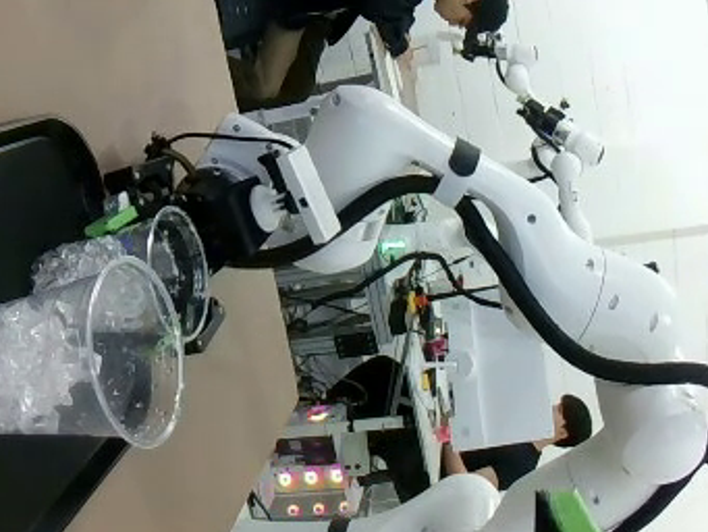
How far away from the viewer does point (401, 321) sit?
2837 millimetres

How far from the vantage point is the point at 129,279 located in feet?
1.159

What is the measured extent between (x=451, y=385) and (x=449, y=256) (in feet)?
1.621

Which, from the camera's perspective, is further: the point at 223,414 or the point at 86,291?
the point at 223,414

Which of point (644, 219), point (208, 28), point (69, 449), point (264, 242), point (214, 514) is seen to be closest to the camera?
point (69, 449)

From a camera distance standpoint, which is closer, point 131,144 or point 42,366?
point 42,366

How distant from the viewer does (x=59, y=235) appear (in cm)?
54.0

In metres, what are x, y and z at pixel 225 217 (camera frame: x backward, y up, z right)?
(-0.585, 0.039, -0.101)

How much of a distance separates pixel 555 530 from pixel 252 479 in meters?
0.797

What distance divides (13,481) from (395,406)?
8.681 feet

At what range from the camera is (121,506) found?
1.890ft

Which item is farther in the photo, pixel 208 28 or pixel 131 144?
pixel 208 28

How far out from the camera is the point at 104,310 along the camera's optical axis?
0.360 metres

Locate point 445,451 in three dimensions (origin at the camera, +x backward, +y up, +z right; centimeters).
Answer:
(-300.7, -76.2, 38.2)

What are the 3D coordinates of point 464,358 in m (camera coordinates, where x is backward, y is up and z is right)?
(-2.799, -0.346, 0.419)

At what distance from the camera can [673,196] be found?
3936mm

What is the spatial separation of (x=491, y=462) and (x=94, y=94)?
278.0cm

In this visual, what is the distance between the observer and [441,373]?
2.911 meters

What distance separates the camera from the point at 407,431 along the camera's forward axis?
3122 mm

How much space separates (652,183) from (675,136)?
0.986 feet

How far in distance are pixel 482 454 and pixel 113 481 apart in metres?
2.694

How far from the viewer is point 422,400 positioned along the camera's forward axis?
2834mm

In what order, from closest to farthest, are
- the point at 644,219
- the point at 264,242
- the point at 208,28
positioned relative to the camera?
the point at 264,242
the point at 208,28
the point at 644,219
